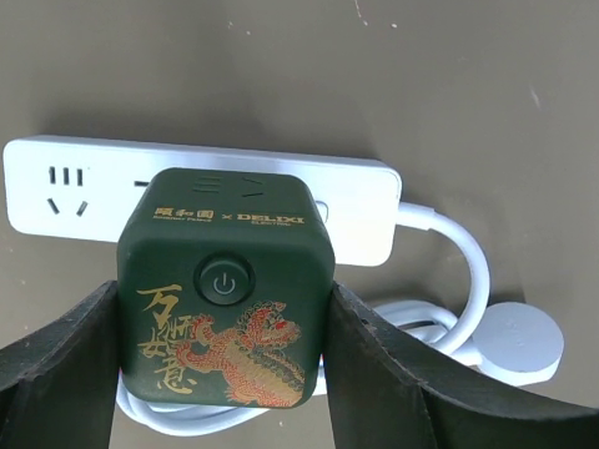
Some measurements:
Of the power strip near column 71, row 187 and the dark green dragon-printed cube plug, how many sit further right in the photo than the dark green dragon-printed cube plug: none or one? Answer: none
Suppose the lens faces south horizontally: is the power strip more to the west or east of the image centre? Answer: east
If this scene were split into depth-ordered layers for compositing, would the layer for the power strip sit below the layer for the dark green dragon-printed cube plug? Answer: yes
